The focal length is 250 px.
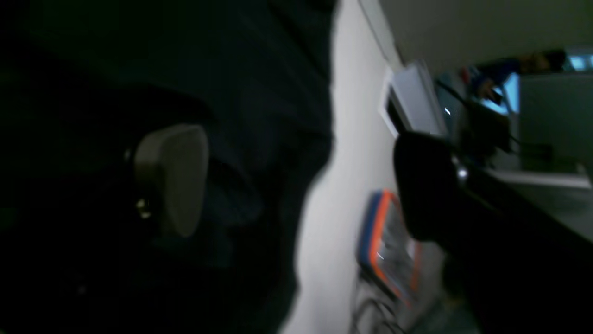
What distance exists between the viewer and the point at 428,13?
39.2cm

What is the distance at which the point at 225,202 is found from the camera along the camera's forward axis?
178 millimetres

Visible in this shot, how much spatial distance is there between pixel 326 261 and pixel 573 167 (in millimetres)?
1027

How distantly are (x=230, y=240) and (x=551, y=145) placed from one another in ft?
3.53

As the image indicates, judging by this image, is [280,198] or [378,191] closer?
[280,198]

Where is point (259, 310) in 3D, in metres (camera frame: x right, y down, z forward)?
(-0.029, 0.110, 0.195)

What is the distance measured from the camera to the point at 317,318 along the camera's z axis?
260mm

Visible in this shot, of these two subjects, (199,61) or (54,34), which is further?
(199,61)

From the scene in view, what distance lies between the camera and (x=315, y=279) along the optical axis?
25.9 centimetres

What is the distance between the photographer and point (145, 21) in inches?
5.72

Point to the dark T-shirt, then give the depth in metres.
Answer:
(260,93), 0.212 metres

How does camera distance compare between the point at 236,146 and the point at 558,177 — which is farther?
the point at 558,177

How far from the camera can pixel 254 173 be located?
0.666ft

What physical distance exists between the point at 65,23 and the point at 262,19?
0.14 m

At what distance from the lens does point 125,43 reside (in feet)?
0.45

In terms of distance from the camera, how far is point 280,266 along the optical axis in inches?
8.53

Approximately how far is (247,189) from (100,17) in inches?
5.15

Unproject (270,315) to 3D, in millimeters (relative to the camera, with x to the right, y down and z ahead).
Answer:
(-22, 120, 206)
